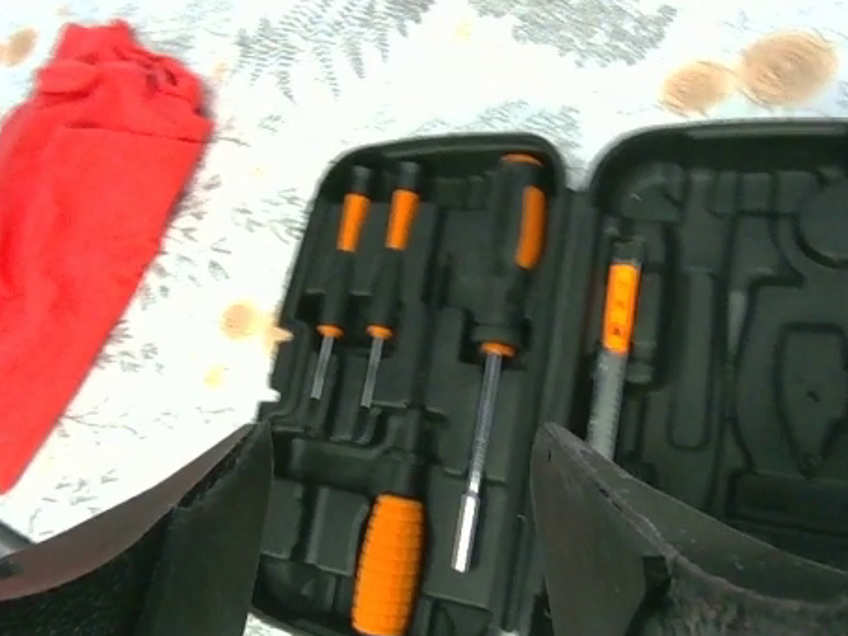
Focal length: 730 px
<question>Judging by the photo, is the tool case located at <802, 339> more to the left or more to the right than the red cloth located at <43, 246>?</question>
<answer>right</answer>
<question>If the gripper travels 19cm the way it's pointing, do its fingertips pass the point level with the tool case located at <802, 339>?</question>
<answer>yes</answer>
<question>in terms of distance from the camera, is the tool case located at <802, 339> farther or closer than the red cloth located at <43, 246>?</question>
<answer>closer</answer>
